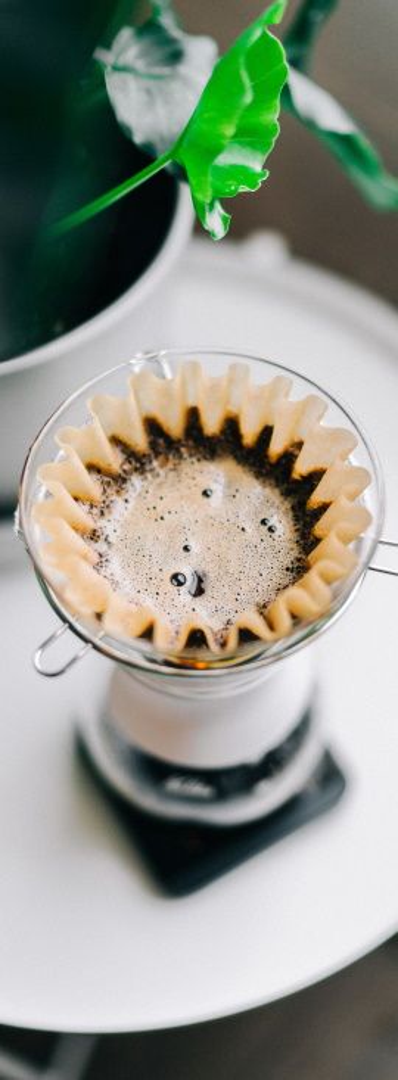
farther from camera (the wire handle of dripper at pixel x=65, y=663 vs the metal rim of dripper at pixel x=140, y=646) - the wire handle of dripper
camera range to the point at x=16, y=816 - 674 mm
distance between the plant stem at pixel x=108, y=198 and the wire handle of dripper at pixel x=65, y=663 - 168 mm
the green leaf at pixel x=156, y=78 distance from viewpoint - 640 mm
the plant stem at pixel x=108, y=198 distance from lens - 624 mm
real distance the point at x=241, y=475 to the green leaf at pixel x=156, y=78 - 140 mm
